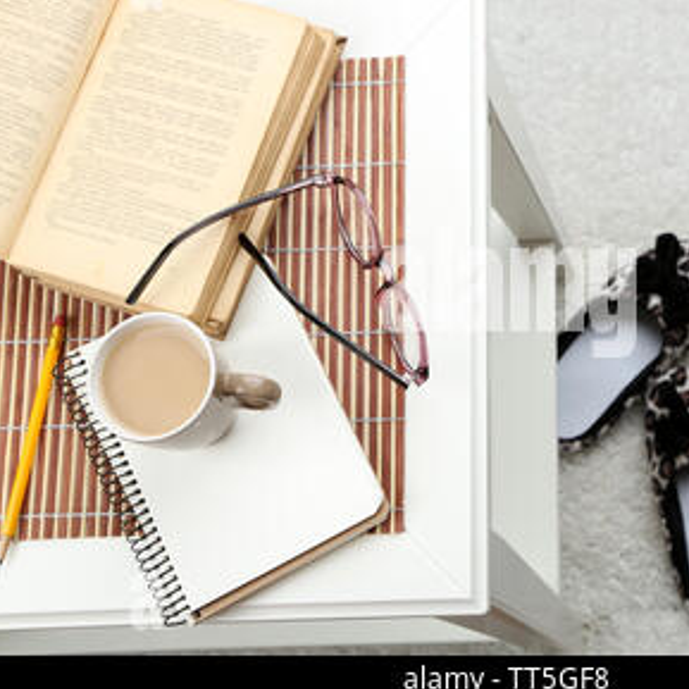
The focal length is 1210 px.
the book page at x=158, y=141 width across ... 4.7 inches
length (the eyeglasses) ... 6.0 inches
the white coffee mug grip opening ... 2.7 inches
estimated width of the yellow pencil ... 0.3 inches
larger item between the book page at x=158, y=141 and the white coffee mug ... the book page
